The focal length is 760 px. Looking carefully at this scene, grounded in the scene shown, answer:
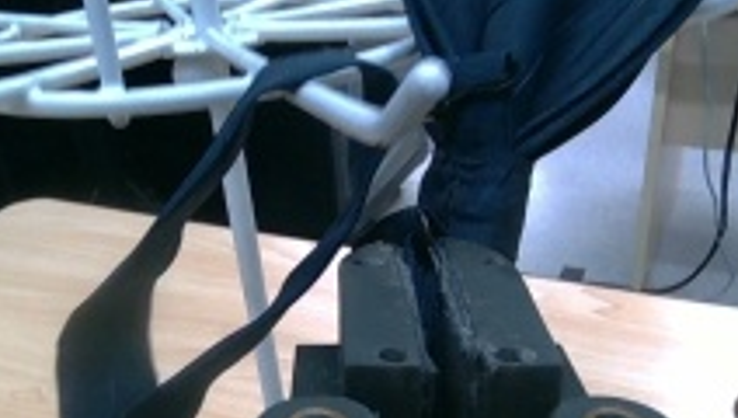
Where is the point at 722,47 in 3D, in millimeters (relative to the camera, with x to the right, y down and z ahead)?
(598, -272, 1307)

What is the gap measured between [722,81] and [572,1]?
4.483 ft

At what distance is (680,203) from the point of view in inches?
71.78

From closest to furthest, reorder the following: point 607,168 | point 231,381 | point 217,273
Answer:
point 231,381
point 217,273
point 607,168

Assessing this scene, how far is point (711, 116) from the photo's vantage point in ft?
4.488

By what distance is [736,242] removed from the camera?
172.2 cm

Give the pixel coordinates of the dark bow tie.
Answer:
(530, 8)

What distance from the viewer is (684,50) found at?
1340 millimetres

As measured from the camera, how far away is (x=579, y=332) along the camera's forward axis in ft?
1.285

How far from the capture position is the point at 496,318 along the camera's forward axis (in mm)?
85

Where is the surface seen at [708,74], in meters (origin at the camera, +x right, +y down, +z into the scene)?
(0.590, -0.231, 1.340)

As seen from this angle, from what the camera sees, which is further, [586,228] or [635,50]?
[586,228]

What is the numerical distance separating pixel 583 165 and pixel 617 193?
0.688 ft

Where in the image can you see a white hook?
[391, 113]

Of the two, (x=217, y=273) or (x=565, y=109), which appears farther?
(x=217, y=273)

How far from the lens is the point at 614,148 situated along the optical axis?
229.5 centimetres

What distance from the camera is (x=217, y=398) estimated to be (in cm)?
36.3

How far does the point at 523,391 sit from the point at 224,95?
0.230 ft

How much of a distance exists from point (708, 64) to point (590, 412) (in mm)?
1405
